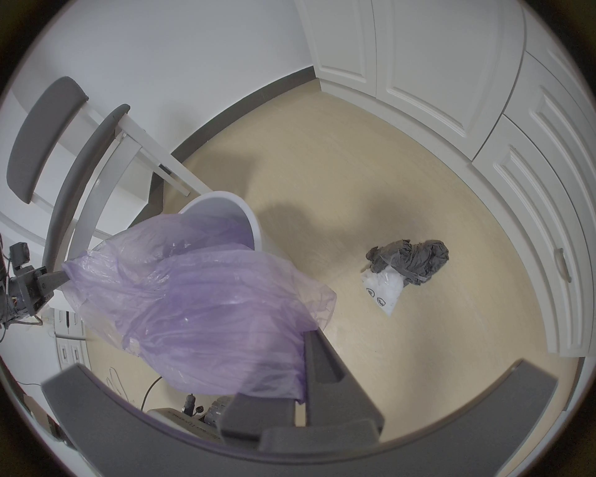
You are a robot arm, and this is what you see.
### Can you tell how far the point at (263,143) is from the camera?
62.5 cm

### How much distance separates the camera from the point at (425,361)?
25.4 cm

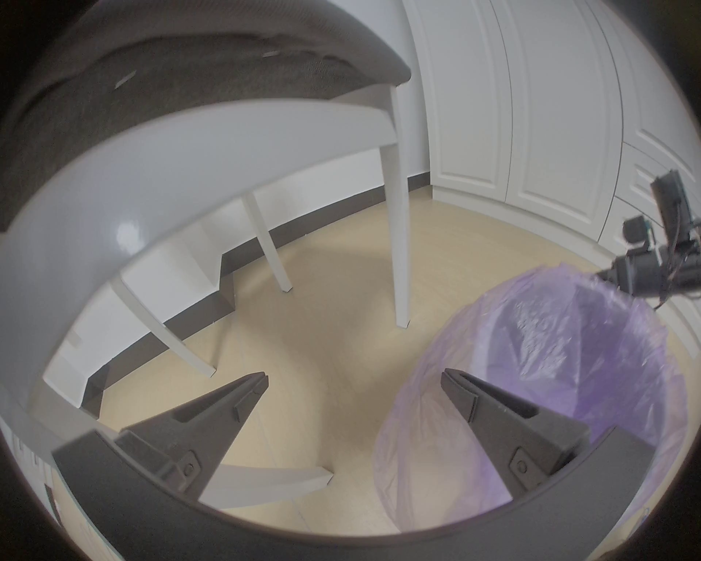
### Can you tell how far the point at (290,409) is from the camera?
31.0 cm

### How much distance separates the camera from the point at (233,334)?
48.2 cm

